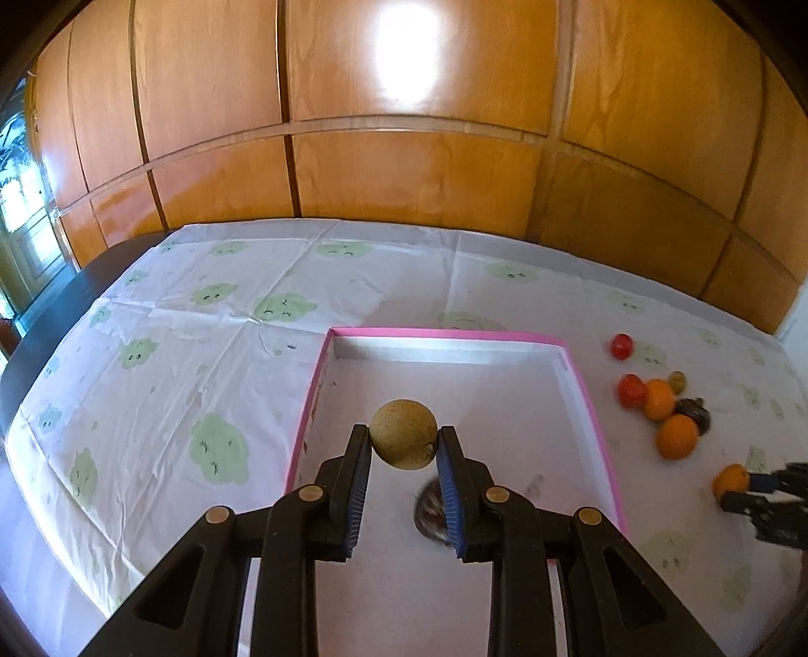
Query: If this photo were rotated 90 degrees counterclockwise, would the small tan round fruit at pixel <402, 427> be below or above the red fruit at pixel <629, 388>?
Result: below
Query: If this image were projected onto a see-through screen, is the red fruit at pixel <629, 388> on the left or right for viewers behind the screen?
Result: left
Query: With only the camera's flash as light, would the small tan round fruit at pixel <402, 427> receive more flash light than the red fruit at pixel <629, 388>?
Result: yes
